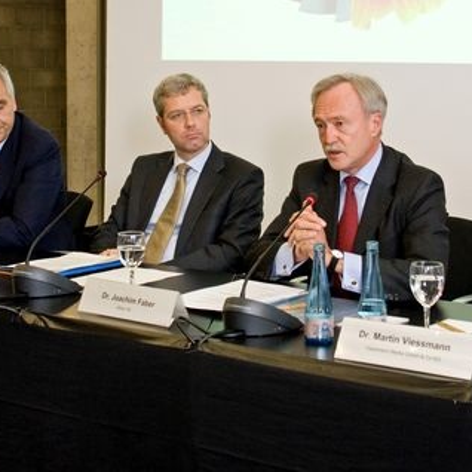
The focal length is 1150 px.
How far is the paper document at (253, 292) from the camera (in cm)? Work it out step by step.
Endpoints: (183, 305), (302, 288)
Physical size: about 29.1 cm
Apparent size = sqrt((302 - 183)^2 + (305 - 288)^2) = 120 px
Depth = focal length * physical size / apparent size = 1150 * 29.1 / 120 = 278.9 cm
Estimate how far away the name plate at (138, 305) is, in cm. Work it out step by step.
Endpoints: (81, 293), (187, 312)
Physical size: about 23.8 cm
Apparent size = sqrt((187 - 81)^2 + (312 - 293)^2) = 108 px
Depth = focal length * physical size / apparent size = 1150 * 23.8 / 108 = 253.4 cm
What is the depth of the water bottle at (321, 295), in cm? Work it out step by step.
Endpoints: (319, 243), (319, 346)
Physical size: about 20.9 cm
Apparent size = 346 - 243 = 103 px
Depth = focal length * physical size / apparent size = 1150 * 20.9 / 103 = 233.3 cm
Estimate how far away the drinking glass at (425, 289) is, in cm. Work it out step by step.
Endpoints: (427, 260), (427, 327)
Physical size: about 13.9 cm
Apparent size = 327 - 260 = 67 px
Depth = focal length * physical size / apparent size = 1150 * 13.9 / 67 = 238.6 cm
